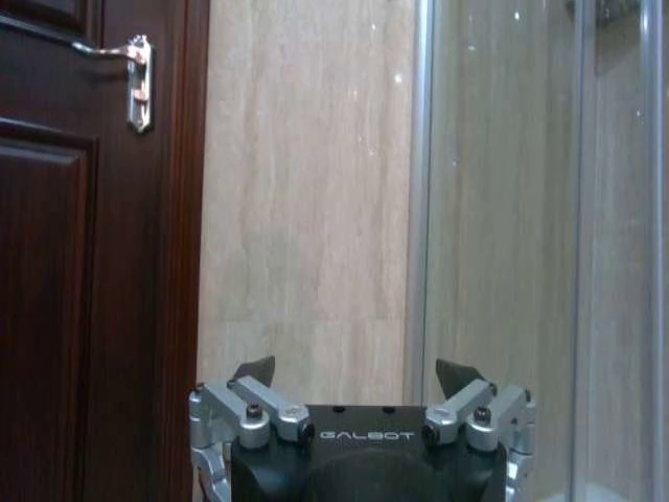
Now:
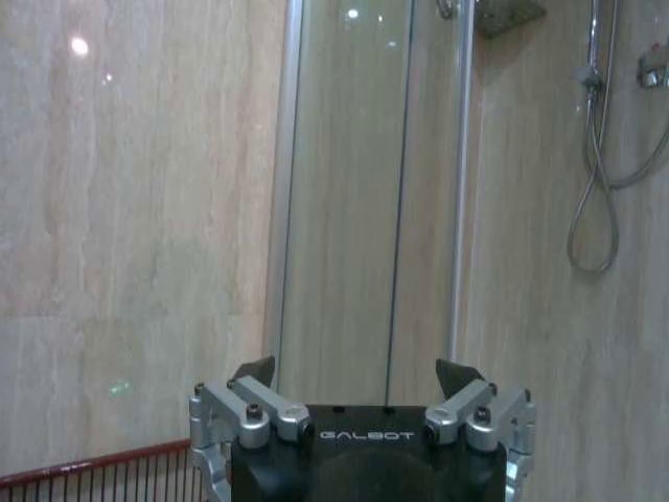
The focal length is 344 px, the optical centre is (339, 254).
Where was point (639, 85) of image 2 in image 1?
out of view
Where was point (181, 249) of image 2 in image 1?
[338, 259]
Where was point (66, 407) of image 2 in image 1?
hidden
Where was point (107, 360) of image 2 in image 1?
[285, 360]
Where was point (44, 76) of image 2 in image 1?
[240, 120]
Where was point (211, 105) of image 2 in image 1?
[358, 127]
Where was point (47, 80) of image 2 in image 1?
[242, 122]
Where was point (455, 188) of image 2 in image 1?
[647, 176]
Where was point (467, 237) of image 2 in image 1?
[589, 235]
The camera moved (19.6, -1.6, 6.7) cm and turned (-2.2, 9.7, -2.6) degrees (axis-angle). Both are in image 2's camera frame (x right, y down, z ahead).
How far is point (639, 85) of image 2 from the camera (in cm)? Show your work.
Match in image 1: out of view, so can't triangulate
Estimated depth: about 97.7 cm
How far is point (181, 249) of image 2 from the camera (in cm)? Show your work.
Match in image 1: (338, 259)
Lens distortion: small
With the camera's turn undone = (338, 259) rotated by (2.2, -9.7, 2.6) degrees = (279, 244)
Shift in x = 279 - 181 = 98 px
Pixels from centre = 279 - 339 = -60 px
Depth = (focal length * move right - pixels from centre * move ahead) / shift = (344 * 19.6 - (-60) * 6.7) / 98 = (6742.4 - (-402)) / 98 = 7144.4 / 98 = 72.9 cm
